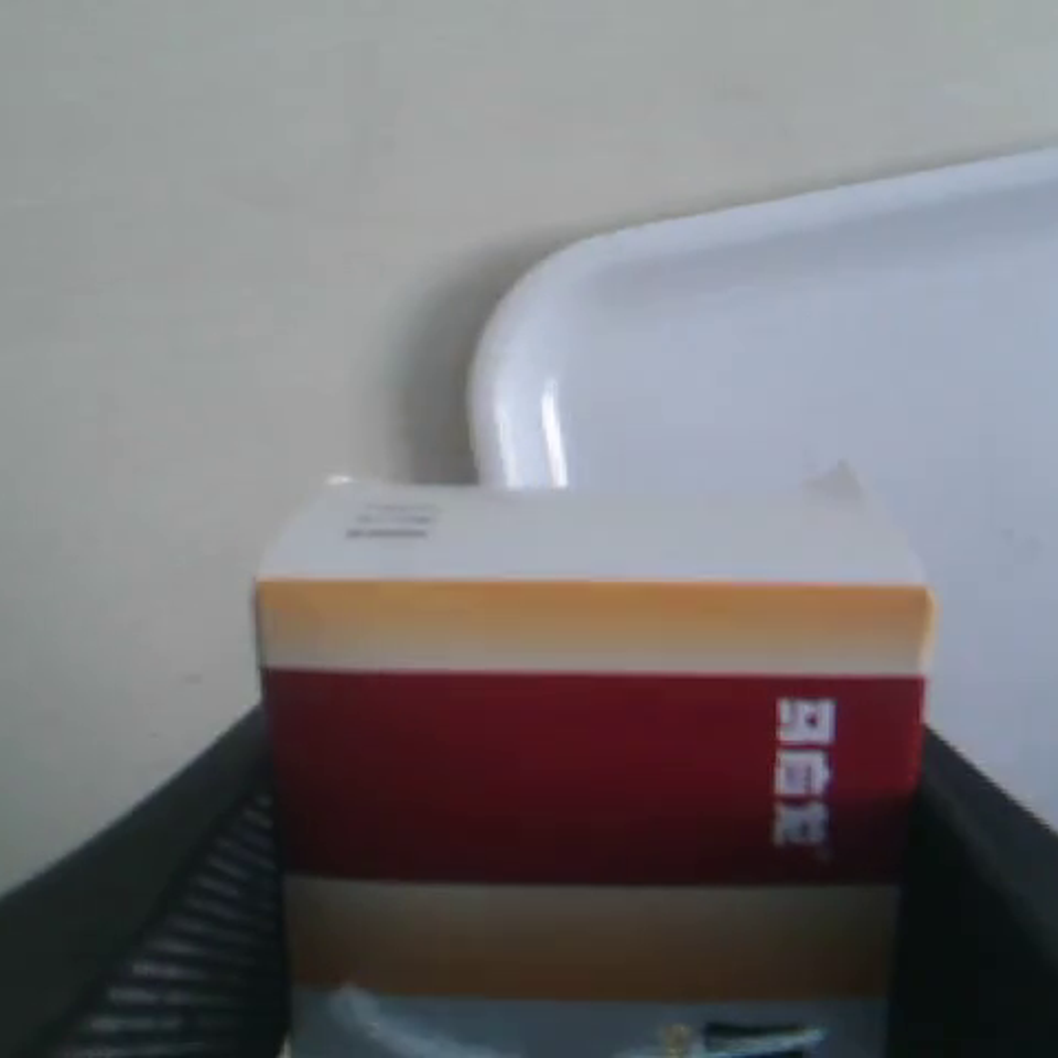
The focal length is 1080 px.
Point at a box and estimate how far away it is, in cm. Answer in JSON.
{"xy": [598, 739], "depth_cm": 9.1}
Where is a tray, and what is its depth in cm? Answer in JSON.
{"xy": [1043, 342], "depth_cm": 23.0}
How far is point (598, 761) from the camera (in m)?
0.09
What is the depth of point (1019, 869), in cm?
8.2
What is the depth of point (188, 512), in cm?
20.6
